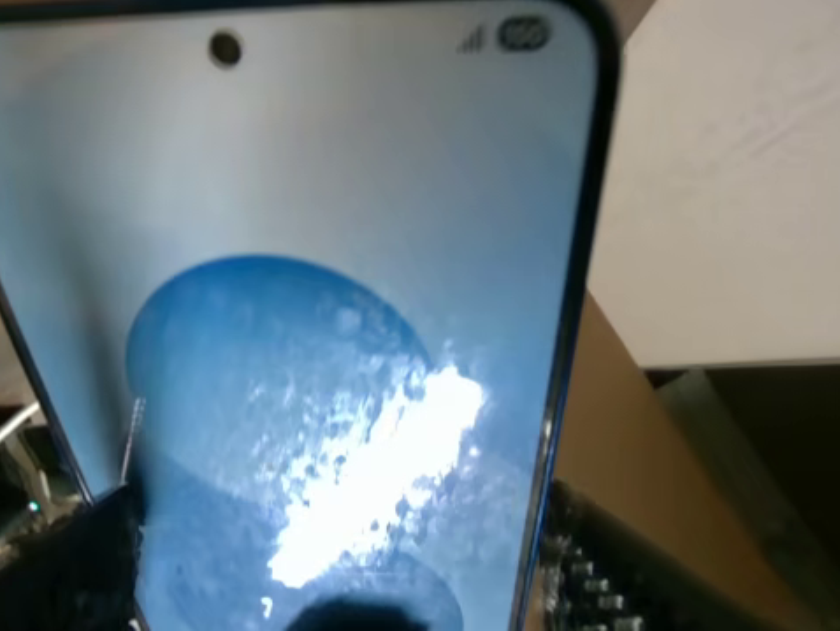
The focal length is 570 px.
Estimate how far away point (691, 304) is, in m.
0.70
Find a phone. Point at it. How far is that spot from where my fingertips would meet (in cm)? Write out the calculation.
Where the fingertips would meet: pixel (341, 517), depth ≈ 9.5 cm
Phone: pixel (275, 185), depth ≈ 6.8 cm
Forward = object depth - fingertip depth = 6.8 - 9.5 = -2.7 cm
Right of the fingertips ≈ -0.8 cm
Down from the fingertips ≈ -4.9 cm
Distance = sqrt(forward^2 + right^2 + down^2) = sqrt((-2.7)^2 + (-0.8)^2 + (-4.9)^2) = 5.7 cm
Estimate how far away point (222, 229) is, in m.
0.07
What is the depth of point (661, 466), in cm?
89.4
